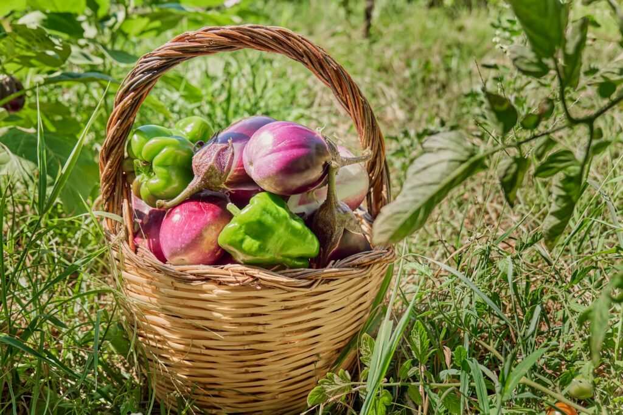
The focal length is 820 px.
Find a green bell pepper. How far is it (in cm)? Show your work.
Location: (268, 234)
Edge pixels: (229, 223), (319, 247)
Apparent size = sqrt((319 - 229)^2 + (247 - 223)^2) = 93 px
True size ≈ 9.2 cm
Depth = focal length * true size / apparent size = 820 * 9.2 / 93 = 81.1 cm
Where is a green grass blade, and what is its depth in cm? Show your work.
Location: (72, 159)
Edge pixels: (43, 214), (109, 83)
Apparent size = sqrt((109 - 43)^2 + (214 - 83)^2) = 147 px
True size ≈ 14.6 cm
Depth = focal length * true size / apparent size = 820 * 14.6 / 147 = 81.4 cm
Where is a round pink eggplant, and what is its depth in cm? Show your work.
Location: (222, 161)
Edge pixels: (169, 207), (266, 117)
Apparent size = sqrt((266 - 169)^2 + (207 - 117)^2) = 132 px
True size ≈ 13.8 cm
Depth = focal length * true size / apparent size = 820 * 13.8 / 132 = 85.7 cm
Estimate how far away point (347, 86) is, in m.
0.842
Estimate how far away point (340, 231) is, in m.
0.846
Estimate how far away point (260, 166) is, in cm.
82.6
